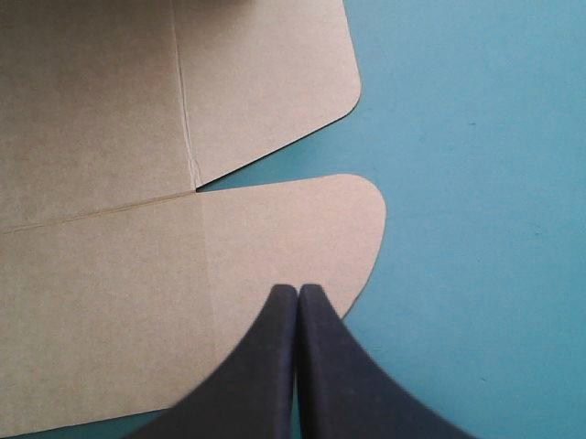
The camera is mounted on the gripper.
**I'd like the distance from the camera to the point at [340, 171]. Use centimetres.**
23.8

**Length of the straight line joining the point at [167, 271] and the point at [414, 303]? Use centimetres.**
12.1

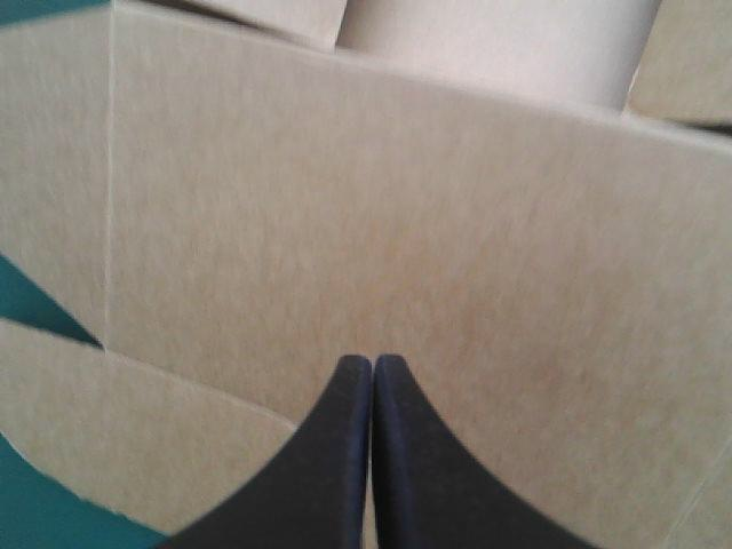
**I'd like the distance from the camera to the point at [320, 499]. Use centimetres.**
6.9

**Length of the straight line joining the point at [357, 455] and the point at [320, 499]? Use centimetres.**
1.4

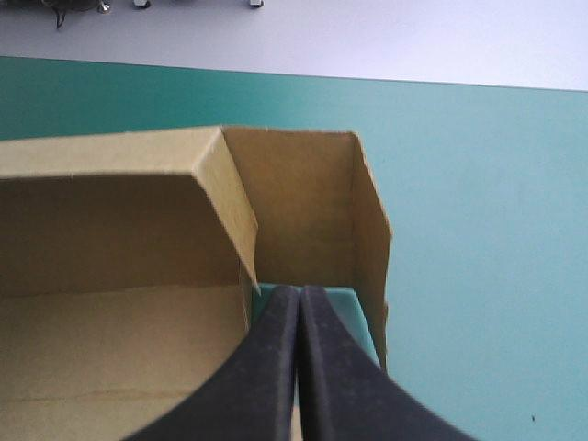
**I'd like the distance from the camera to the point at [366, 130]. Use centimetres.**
57.2

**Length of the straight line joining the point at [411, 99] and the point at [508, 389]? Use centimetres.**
35.9

